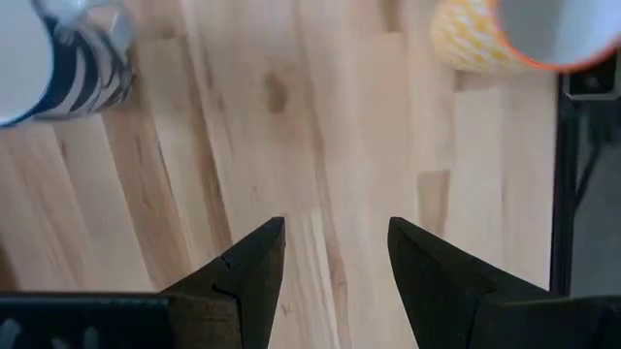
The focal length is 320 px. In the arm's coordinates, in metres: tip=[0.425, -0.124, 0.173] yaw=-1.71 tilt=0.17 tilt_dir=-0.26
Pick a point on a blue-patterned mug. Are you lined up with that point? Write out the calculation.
Blue-patterned mug: at (65, 67)
Spot straight below the gripper: (320, 162)
Error right in the picture ≈ -0.145 m
Error up in the picture ≈ 0.068 m
Picture right, in the arm's axes = (cos(yaw), sin(yaw)) = (cos(-1.71), sin(-1.71)) = (-0.139, -0.990)
Picture up, in the arm's axes = (-sin(yaw), cos(yaw)) = (0.990, -0.139)
Move = error right × picture right + error up × picture up = -0.145 × (-0.139, -0.990) + 0.068 × (0.990, -0.139) = (0.087, 0.134) m
Goal = tip + move = (0.425, -0.124) + (0.087, 0.134) = (0.512, 0.010) m
Length of the move = √(0.087² + 0.134²) = 0.160 m
Lined up (within 0.02 m)? 0.160 ≥ 0.02, so no
